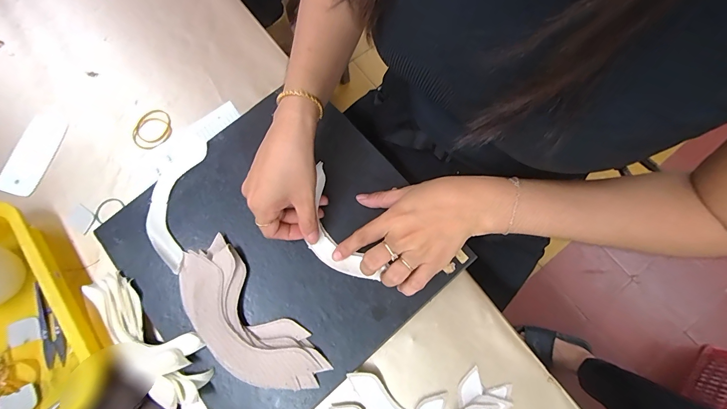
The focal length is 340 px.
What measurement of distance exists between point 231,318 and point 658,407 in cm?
94.2

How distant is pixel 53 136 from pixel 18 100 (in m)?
0.09

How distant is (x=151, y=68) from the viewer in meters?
0.46

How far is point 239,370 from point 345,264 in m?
0.14

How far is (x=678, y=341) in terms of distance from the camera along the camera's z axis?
101.8 cm

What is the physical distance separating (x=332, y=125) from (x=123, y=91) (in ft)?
0.96

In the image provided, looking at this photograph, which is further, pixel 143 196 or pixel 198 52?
pixel 198 52

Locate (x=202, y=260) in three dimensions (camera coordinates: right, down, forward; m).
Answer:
(-0.166, 0.058, 0.349)

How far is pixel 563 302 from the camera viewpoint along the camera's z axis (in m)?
1.04

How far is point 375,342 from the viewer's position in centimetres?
34.5

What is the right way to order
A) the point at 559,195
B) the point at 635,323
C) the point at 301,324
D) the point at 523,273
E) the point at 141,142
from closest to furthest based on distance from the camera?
1. the point at 559,195
2. the point at 301,324
3. the point at 141,142
4. the point at 523,273
5. the point at 635,323

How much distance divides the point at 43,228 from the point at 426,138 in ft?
1.54

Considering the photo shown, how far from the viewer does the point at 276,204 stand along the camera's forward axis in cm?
32.0

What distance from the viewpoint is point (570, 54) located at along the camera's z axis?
0.525 feet

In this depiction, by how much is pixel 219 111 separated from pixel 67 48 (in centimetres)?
24.0

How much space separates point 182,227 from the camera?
1.239ft

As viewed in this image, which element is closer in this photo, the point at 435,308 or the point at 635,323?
the point at 435,308

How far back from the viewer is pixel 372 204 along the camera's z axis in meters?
0.36

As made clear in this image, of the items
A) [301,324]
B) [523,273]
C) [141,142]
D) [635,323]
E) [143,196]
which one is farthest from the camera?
[635,323]

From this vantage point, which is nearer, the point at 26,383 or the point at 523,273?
the point at 26,383

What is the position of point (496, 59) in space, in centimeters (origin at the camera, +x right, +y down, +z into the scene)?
(8.2, -8.9, 20.9)

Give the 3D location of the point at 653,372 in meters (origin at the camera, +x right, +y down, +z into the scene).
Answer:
(0.852, 0.494, 0.993)

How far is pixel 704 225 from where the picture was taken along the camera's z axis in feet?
0.86
